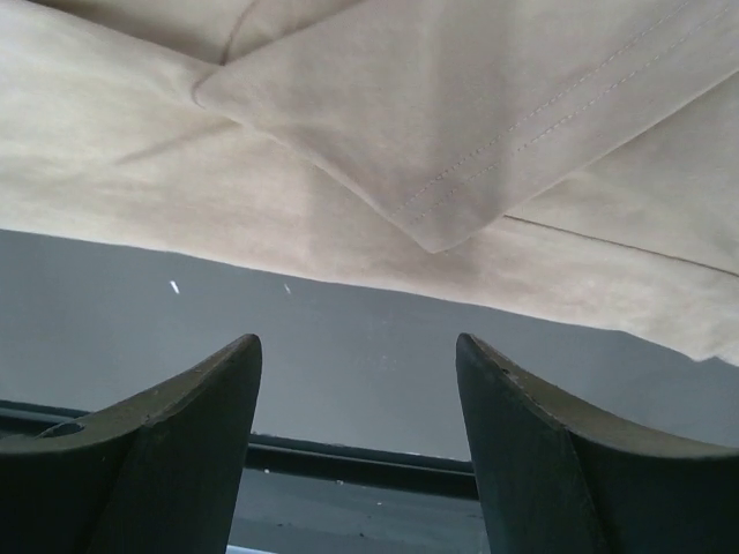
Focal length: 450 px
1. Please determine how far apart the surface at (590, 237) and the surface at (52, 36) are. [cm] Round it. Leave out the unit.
22
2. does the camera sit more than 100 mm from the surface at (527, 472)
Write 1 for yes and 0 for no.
0
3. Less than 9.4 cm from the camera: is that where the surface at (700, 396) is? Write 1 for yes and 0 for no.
0
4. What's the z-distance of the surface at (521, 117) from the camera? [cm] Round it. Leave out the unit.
16
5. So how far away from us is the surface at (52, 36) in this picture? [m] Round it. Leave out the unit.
0.16
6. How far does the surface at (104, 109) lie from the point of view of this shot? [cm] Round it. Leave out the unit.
18
